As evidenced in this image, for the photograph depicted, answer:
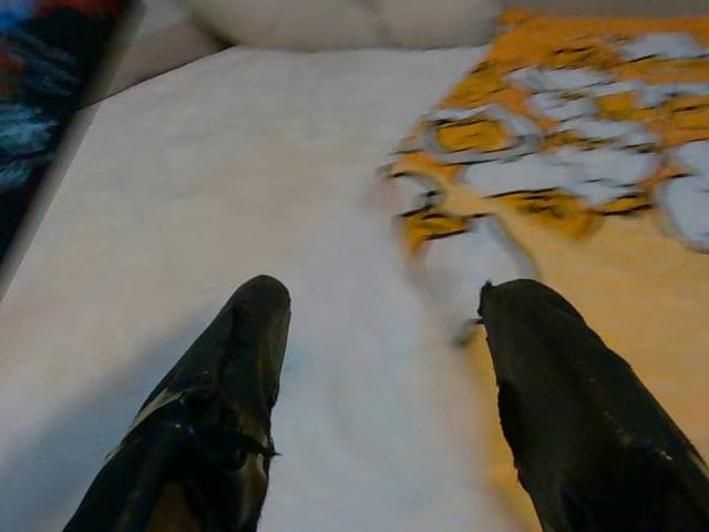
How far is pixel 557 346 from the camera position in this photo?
72 mm

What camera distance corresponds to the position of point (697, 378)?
0.790ft

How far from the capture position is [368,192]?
1.667 feet

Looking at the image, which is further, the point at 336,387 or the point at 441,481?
the point at 336,387

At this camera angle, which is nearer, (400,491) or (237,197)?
(400,491)

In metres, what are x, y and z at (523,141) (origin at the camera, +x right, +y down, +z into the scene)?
(0.216, -0.154, 0.566)

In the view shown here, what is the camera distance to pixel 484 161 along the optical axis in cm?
52.4

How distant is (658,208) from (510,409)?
430 mm

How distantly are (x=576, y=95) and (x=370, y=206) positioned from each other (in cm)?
43.2

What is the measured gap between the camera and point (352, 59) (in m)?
0.962

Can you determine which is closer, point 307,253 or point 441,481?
point 441,481

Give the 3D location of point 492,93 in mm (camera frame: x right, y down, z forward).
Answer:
(222, -269, 711)

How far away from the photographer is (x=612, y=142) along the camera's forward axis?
0.548 m

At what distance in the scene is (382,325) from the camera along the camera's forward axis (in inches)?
13.42

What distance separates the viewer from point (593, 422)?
0.062m

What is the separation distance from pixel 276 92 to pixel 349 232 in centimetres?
50.3

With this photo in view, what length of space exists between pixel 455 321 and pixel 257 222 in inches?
9.98

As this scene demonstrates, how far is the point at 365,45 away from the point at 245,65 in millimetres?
277

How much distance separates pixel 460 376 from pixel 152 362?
221 millimetres

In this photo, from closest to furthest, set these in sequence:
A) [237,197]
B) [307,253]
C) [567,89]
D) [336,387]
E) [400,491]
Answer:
[400,491] → [336,387] → [307,253] → [237,197] → [567,89]

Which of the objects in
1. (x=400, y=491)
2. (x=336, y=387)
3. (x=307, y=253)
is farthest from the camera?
(x=307, y=253)

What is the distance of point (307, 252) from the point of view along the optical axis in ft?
1.395

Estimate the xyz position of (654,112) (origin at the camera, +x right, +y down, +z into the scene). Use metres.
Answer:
(0.417, -0.208, 0.618)
